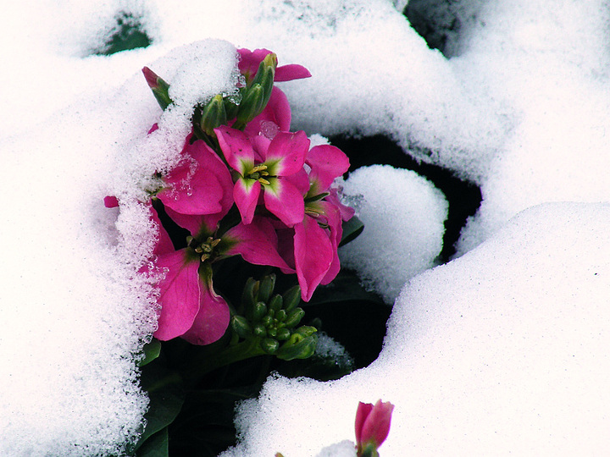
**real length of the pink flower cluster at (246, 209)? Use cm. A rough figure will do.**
8

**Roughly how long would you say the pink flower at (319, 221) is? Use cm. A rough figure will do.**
4

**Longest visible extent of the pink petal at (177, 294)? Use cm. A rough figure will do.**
2

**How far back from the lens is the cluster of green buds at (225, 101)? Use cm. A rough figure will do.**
23

